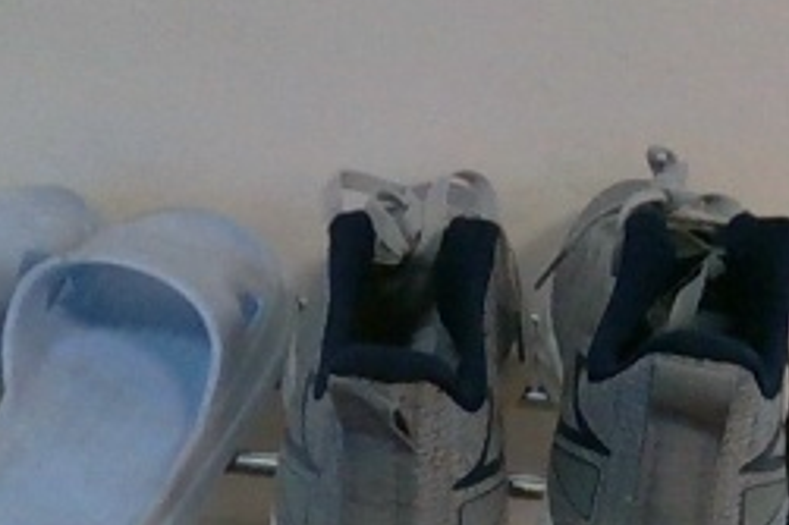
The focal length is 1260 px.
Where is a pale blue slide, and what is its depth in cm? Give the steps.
Location: (146, 341)
Edges: (6, 384), (232, 453)
Size in pixels = sqrt((232 - 6)^2 + (453 - 384)^2) = 236 px
True size ≈ 9.0 cm
Depth = focal length * true size / size in pixels = 1260 * 9.0 / 236 = 48.1 cm
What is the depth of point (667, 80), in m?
0.538
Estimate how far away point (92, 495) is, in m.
0.427
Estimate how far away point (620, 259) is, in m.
0.380
